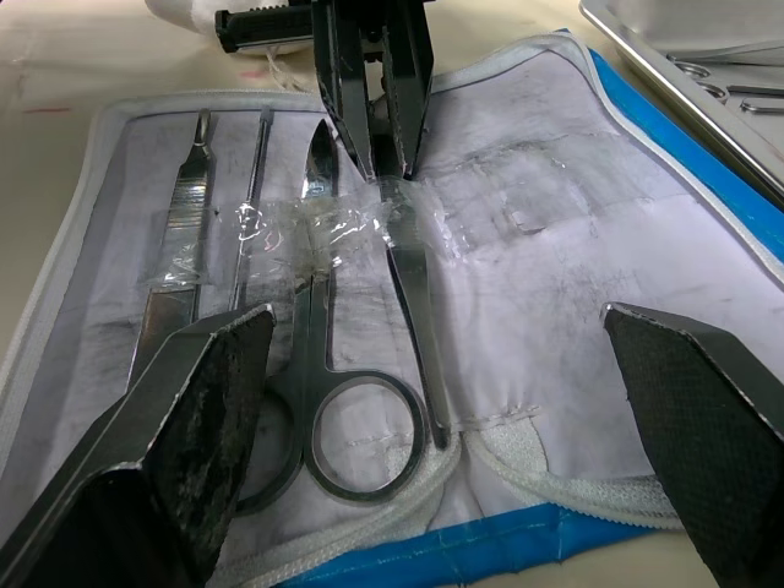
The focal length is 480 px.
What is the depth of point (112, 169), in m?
0.139
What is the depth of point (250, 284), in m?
0.115
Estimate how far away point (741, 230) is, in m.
0.116
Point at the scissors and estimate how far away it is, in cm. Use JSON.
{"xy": [309, 382], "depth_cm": 9.9}
